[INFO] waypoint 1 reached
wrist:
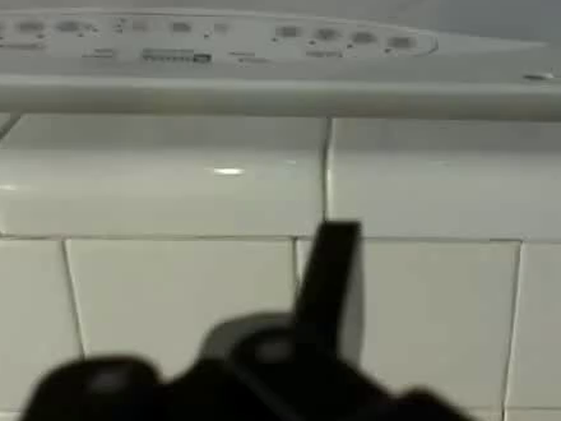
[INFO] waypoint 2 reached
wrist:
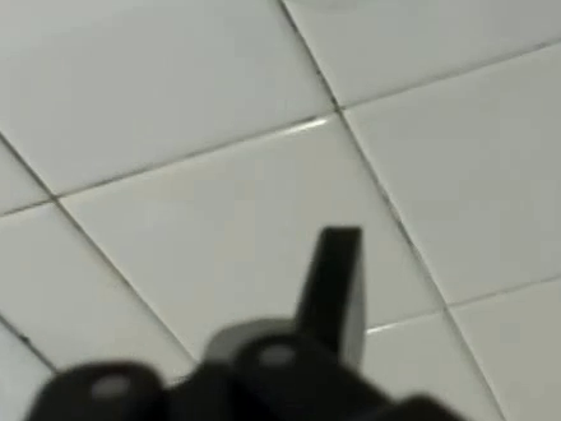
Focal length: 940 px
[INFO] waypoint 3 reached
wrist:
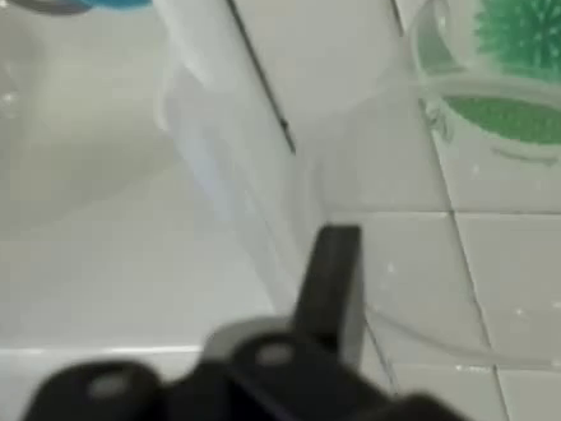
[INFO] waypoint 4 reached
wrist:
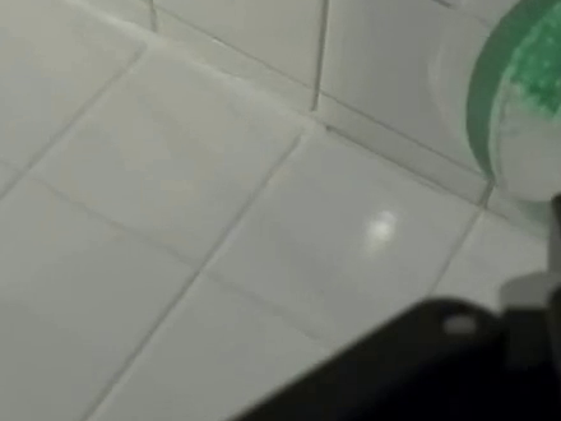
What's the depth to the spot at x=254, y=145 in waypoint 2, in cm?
About 33.3 cm from the camera.
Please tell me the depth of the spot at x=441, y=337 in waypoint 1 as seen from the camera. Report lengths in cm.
It's roughly 49.0 cm from the lens.
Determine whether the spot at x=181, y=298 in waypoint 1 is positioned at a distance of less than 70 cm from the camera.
Yes.
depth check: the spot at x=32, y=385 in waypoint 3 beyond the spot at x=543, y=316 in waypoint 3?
Yes.
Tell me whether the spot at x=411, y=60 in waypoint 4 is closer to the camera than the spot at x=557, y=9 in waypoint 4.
No.
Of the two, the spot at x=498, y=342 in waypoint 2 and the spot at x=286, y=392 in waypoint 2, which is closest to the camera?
Pretty sure it's the spot at x=286, y=392 in waypoint 2.
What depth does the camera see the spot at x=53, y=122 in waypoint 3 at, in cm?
Estimated at 71.9 cm.
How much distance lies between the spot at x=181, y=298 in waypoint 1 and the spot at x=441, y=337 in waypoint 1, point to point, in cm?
Straight line: 13.5 cm.
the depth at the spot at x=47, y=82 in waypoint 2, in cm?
Maybe 32.1 cm.
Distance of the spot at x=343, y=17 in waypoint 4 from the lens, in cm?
Maybe 47.8 cm.
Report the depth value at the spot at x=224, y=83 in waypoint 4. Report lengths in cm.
The spot at x=224, y=83 in waypoint 4 sits about 58.3 cm away.
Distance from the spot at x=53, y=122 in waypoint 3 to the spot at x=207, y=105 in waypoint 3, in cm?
The distance is about 39.0 cm.
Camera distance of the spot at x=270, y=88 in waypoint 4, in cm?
56.8 cm from the camera.
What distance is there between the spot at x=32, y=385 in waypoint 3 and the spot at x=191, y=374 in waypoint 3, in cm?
Around 50.3 cm.
